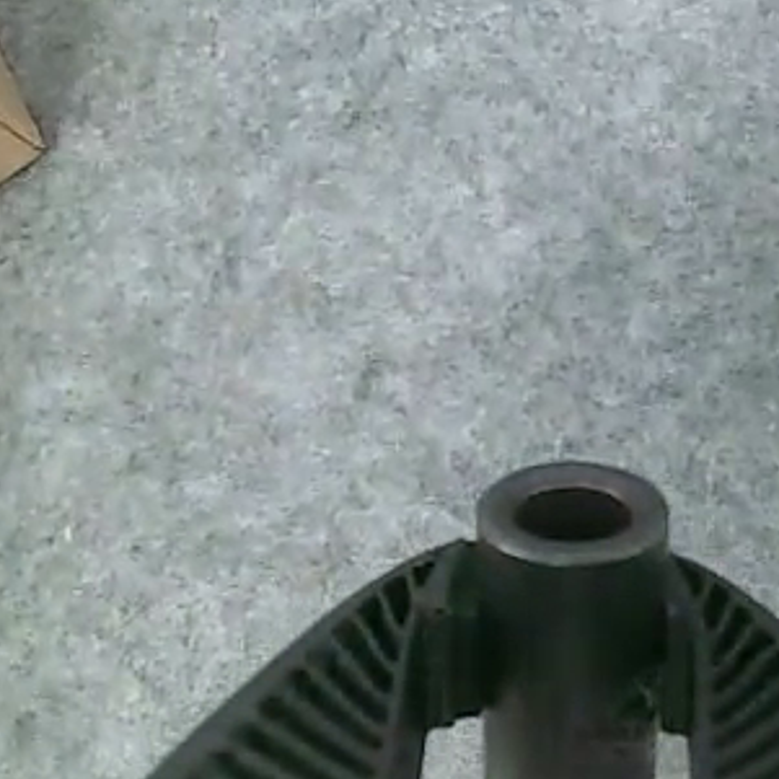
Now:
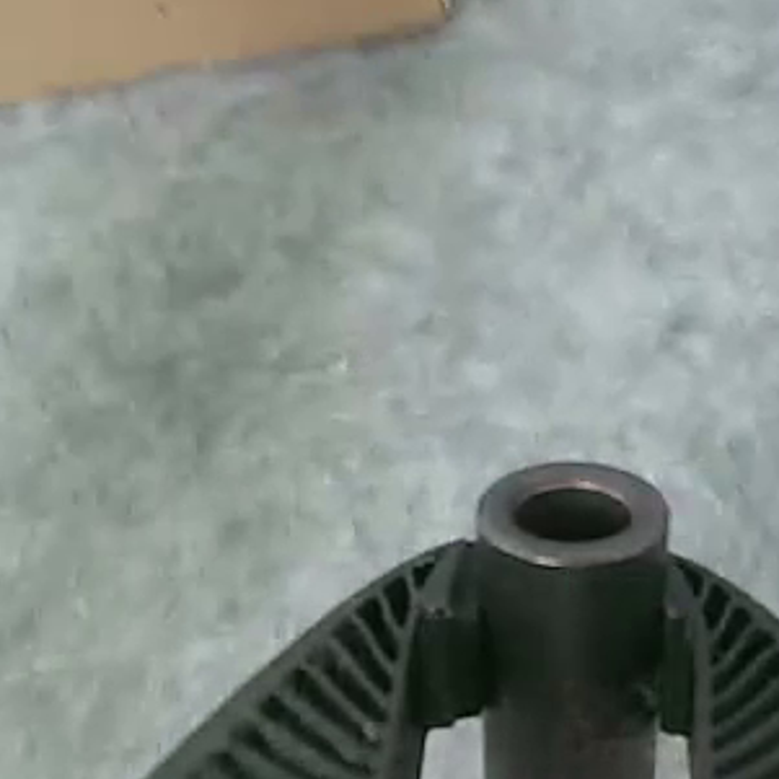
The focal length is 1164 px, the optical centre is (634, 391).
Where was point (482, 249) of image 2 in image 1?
[161, 367]
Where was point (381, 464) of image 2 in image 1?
[141, 610]
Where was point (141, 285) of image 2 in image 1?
out of view
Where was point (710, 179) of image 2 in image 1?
[352, 220]
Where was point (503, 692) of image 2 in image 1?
on the gripper
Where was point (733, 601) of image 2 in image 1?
on the gripper
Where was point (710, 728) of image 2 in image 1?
on the gripper
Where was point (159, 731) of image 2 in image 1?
out of view
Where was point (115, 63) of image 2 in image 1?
out of view
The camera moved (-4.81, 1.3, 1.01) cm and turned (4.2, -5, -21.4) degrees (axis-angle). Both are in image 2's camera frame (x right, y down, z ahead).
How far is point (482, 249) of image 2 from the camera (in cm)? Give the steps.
In image 1: (161, 367)
Lens distortion: small
With the camera's turn undone = (161, 367) rotated by (-4.2, 5, 21.4) degrees = (299, 303)
Disparity in x = 299 - 482 = -183 px
Pixels from centre = 299 - 634 = -335 px
Depth = (focal length × move right - pixels from centre × move ahead) / disparity = (1164 × (-4.81) - (-335) × 1.01) / (-183) = (-5598.84 - (-338.35)) / (-183) = -5260.49 / (-183) = 28.7 cm
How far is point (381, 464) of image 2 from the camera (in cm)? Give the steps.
In image 1: (141, 610)
Lens distortion: small
With the camera's turn undone = (141, 610) rotated by (-4.2, 5, 21.4) degrees = (191, 515)
Disparity in x = 191 - 381 = -190 px
Pixels from centre = 191 - 634 = -443 px
Depth = (focal length × move right - pixels from centre × move ahead) / disparity = (1164 × (-4.81) - (-443) × 1.01) / (-190) = (-5598.84 - (-447.43)) / (-190) = -5151.41 / (-190) = 27.1 cm
